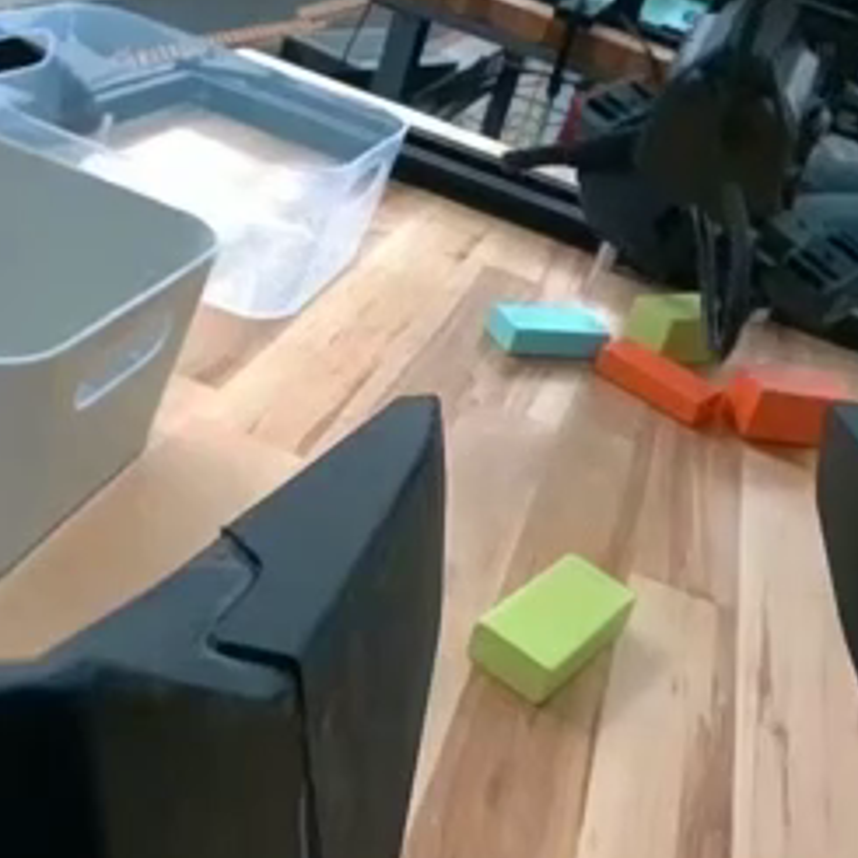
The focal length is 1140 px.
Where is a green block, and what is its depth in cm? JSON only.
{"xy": [558, 621], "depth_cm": 35.9}
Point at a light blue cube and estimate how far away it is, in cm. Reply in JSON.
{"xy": [534, 327], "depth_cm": 57.2}
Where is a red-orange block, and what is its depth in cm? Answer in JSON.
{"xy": [635, 369], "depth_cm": 57.7}
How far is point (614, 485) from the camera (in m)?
0.481
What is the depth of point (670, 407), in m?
0.566
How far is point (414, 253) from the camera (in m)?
0.658
